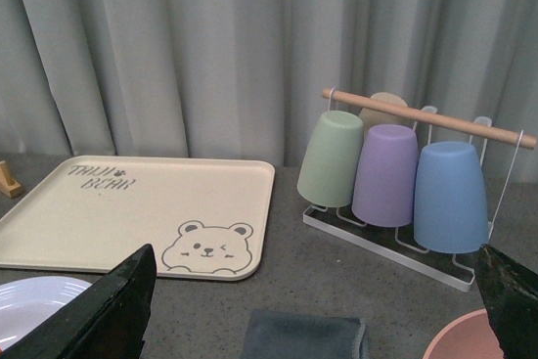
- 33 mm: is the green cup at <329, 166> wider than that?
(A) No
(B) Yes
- B
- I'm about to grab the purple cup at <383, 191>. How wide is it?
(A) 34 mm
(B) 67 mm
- B
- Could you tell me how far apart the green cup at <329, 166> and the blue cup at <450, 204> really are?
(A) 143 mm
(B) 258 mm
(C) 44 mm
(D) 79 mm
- A
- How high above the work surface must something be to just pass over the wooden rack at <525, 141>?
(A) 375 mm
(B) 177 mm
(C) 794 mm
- B
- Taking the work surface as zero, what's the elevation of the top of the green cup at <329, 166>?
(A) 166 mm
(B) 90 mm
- A
